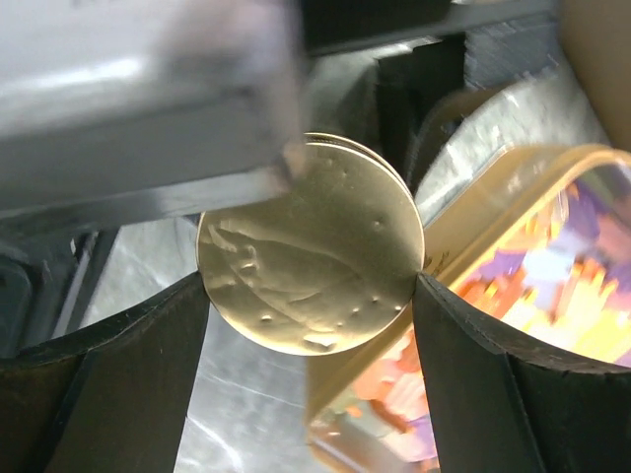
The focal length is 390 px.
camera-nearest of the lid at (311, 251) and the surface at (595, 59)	the lid at (311, 251)
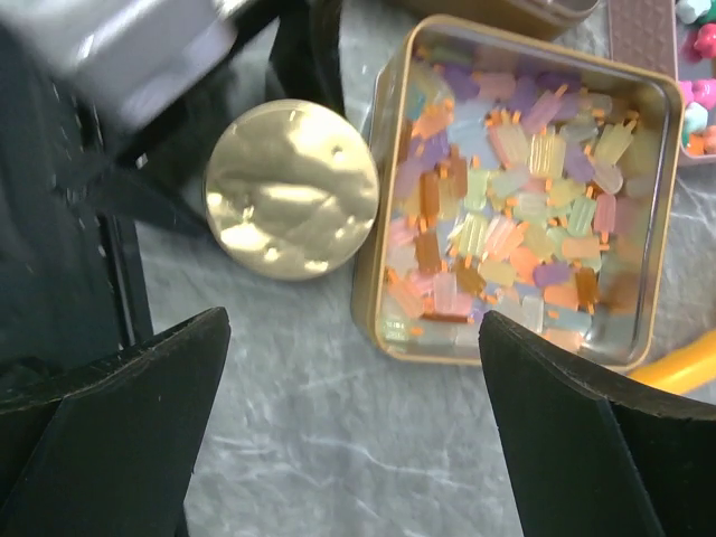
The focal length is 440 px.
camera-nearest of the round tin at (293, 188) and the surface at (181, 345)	the surface at (181, 345)
